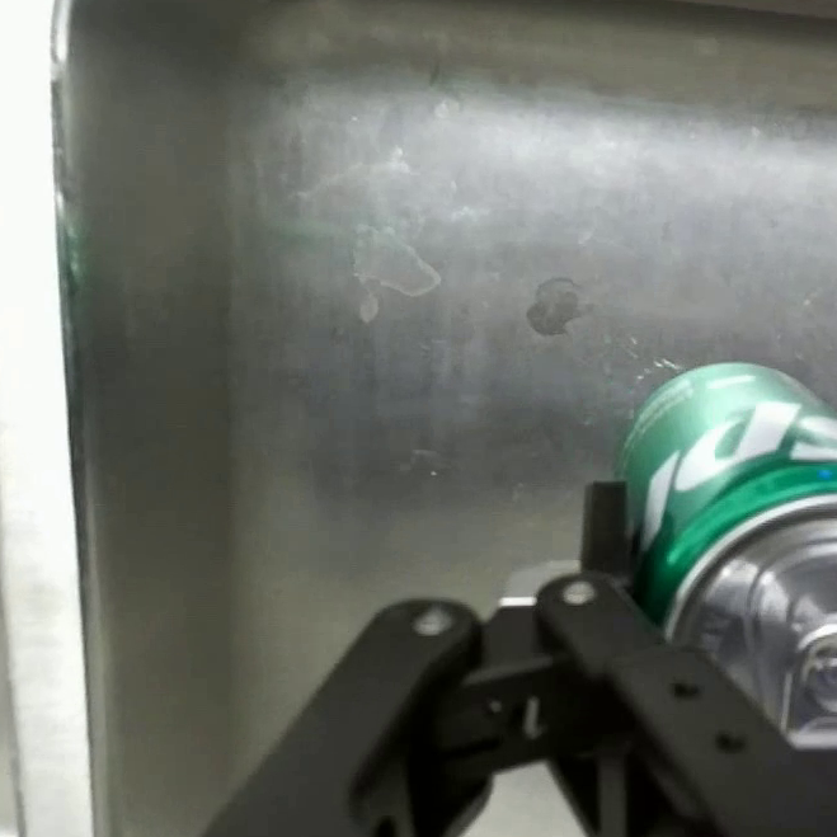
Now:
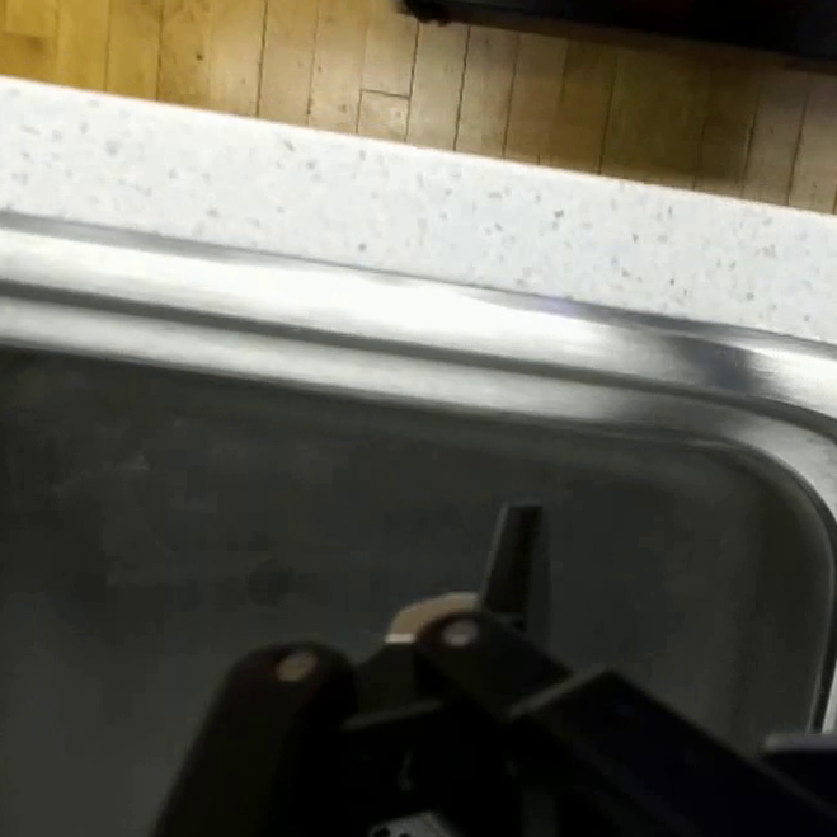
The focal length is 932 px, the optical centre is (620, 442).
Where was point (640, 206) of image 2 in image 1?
out of view
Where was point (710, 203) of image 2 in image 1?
out of view
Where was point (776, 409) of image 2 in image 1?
out of view
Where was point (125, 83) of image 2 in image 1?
out of view
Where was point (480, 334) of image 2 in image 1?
out of view
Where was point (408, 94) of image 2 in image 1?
out of view
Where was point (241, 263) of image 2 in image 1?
out of view
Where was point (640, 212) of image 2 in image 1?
out of view
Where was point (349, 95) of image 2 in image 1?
out of view
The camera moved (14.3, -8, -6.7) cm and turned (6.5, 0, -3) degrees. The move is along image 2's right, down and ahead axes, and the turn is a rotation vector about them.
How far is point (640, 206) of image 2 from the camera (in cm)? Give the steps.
In image 1: out of view, so can't triangulate
Depth by eye ≈ 29.8 cm
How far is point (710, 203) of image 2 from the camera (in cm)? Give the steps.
In image 1: out of view, so can't triangulate
Depth by eye ≈ 29.9 cm
